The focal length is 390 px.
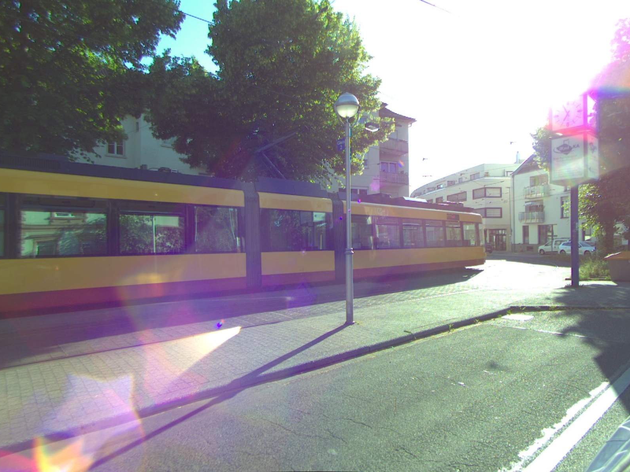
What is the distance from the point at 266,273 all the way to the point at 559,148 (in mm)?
9339

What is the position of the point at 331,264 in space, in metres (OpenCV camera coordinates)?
(0.57, 0.93, 13.16)

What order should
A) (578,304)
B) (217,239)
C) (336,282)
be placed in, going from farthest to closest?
(336,282)
(217,239)
(578,304)

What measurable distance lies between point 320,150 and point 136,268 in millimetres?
11852

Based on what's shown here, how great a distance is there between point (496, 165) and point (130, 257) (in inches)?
2499

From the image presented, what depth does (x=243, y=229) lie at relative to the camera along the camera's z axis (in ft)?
36.7

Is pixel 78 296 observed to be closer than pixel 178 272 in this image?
Yes

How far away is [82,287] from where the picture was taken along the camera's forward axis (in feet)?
27.7

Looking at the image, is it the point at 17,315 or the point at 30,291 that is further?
the point at 17,315

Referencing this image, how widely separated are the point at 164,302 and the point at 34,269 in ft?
8.69

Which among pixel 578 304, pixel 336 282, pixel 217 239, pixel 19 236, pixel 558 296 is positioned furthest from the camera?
pixel 336 282

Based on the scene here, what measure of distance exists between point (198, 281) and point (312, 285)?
3721 millimetres

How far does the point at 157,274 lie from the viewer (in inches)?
373

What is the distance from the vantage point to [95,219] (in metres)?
8.65

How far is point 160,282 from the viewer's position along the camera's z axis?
951 centimetres

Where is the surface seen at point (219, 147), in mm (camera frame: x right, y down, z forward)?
(-4624, -4143, 18934)

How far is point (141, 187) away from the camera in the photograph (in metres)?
9.35

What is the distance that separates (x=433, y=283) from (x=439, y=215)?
16.7ft

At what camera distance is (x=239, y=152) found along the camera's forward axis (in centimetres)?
1839

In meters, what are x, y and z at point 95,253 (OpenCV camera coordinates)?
(-4.82, 0.38, 8.60)

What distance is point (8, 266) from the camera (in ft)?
25.1

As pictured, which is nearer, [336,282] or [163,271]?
[163,271]

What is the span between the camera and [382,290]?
1184 centimetres
